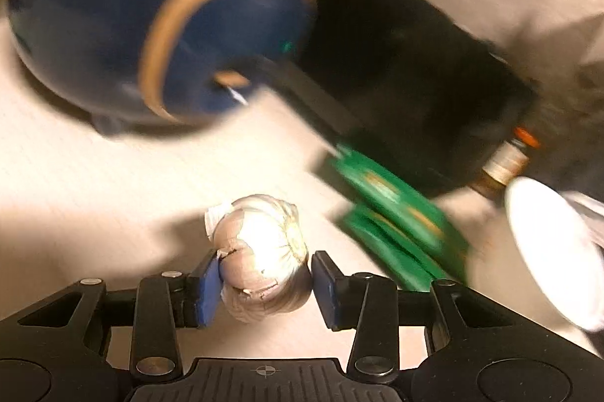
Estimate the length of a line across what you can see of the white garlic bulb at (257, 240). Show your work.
True size ≈ 4.7 cm
Endpoints: (251, 195), (267, 317)
Size in pixels = sqrt((267 - 251)^2 + (317 - 195)^2) = 123 px
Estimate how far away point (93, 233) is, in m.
0.18
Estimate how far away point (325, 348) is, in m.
0.19
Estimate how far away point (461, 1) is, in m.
0.50
